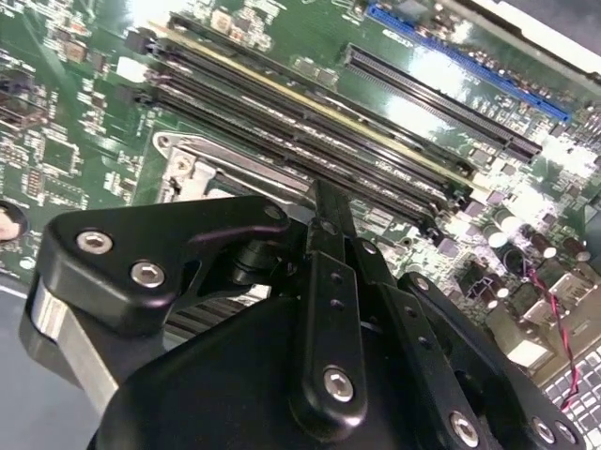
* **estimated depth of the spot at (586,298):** 0.173 metres
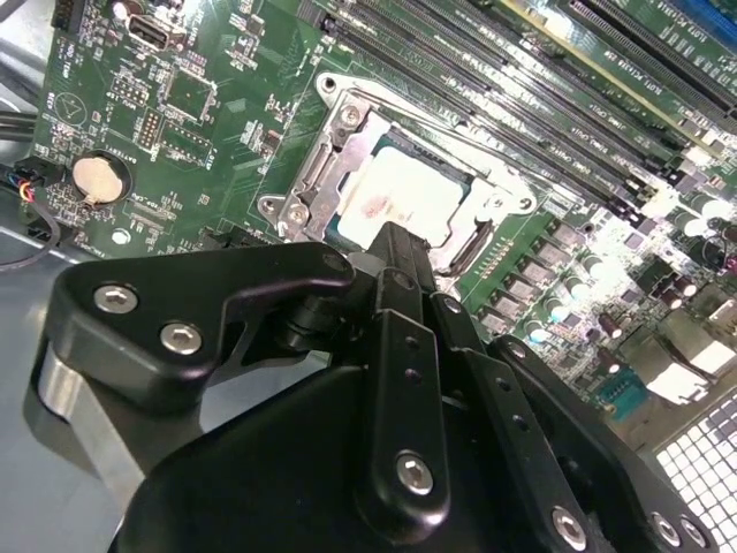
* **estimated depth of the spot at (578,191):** 0.192 metres
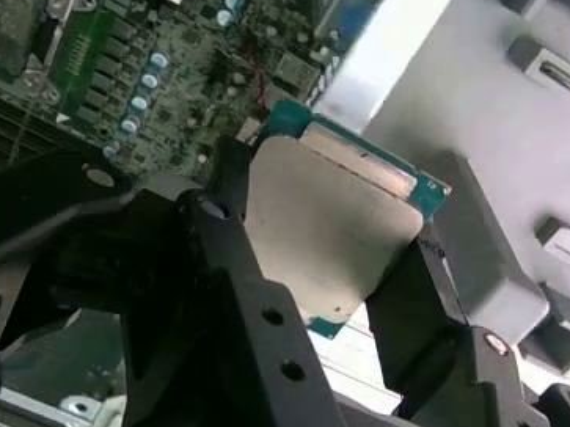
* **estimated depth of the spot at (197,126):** 0.350 metres
